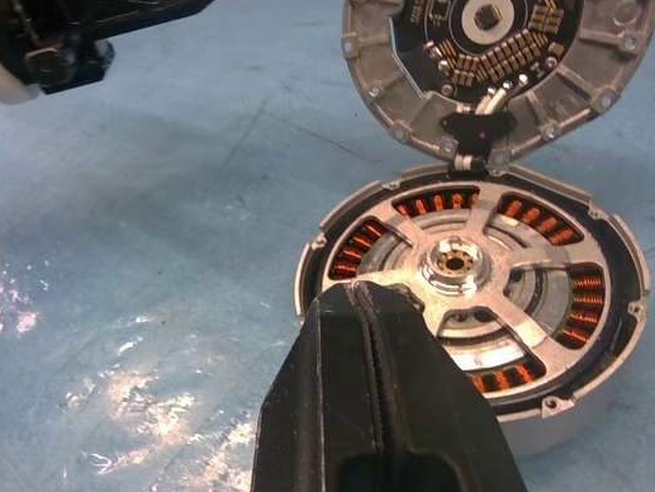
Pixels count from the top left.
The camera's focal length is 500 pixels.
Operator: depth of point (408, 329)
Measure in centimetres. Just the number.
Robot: 8.1
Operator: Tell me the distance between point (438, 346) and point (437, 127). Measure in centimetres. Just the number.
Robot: 11.5
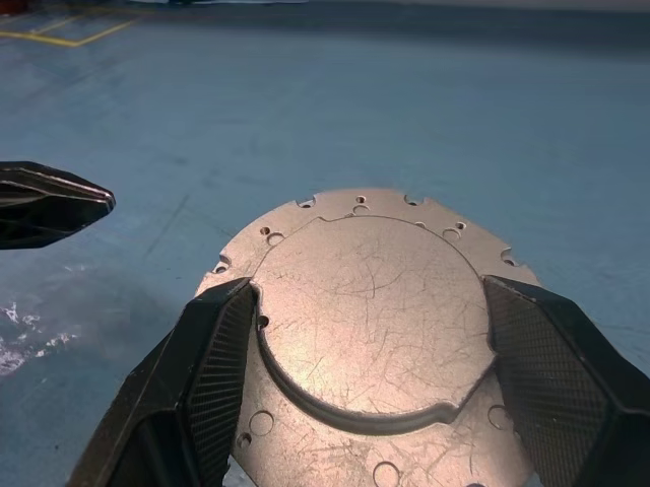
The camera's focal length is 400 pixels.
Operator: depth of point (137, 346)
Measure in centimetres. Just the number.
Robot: 17.8
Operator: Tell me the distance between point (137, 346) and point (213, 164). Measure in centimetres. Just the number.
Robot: 15.7
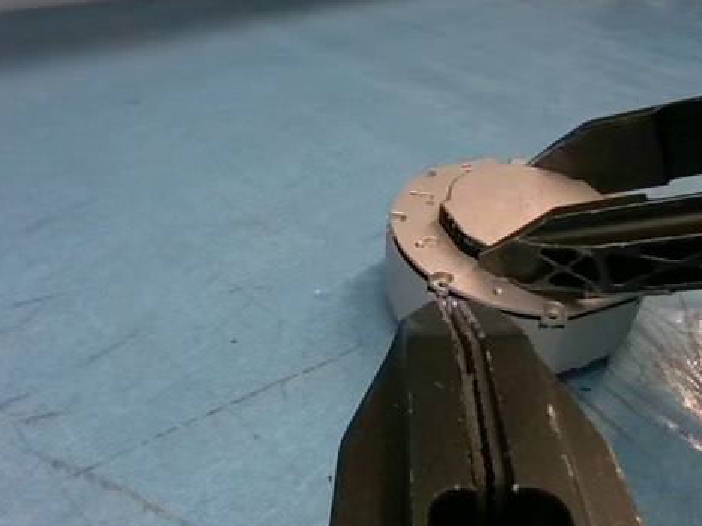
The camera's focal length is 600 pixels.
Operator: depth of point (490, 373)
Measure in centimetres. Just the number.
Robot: 7.5
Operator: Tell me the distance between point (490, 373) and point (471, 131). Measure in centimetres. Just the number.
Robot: 29.4
